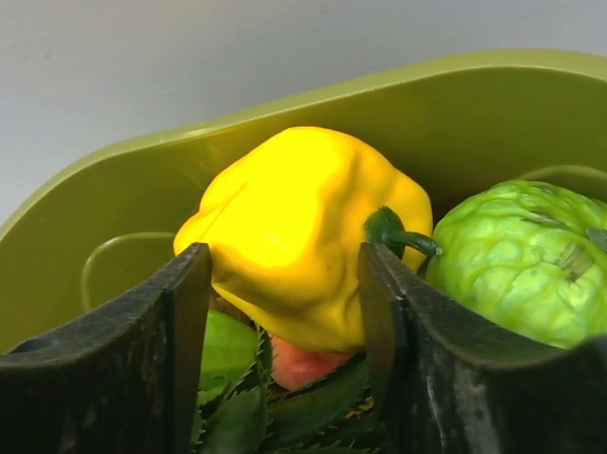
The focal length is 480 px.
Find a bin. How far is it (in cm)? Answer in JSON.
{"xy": [571, 119], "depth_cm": 13.9}
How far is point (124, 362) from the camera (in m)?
0.070
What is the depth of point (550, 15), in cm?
18.2
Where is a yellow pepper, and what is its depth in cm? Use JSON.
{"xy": [313, 196], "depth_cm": 13.6}
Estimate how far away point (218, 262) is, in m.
0.140
